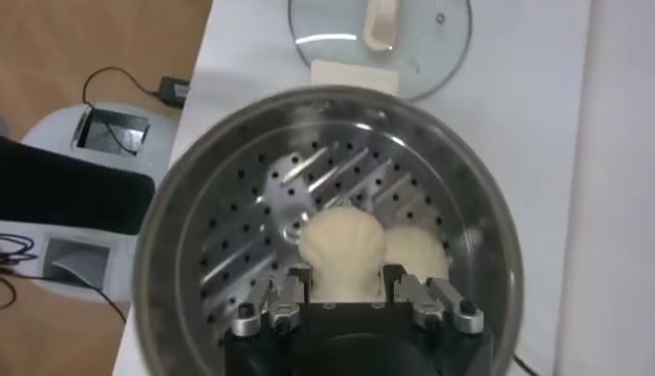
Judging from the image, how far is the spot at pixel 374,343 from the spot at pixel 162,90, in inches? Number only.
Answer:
52.4
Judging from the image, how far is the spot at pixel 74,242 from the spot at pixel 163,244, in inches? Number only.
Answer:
34.8
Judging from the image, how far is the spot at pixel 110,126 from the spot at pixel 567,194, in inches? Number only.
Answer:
46.3
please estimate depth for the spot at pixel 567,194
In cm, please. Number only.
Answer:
50.6
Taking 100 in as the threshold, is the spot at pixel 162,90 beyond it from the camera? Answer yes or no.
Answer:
no
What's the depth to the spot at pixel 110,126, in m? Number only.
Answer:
1.024
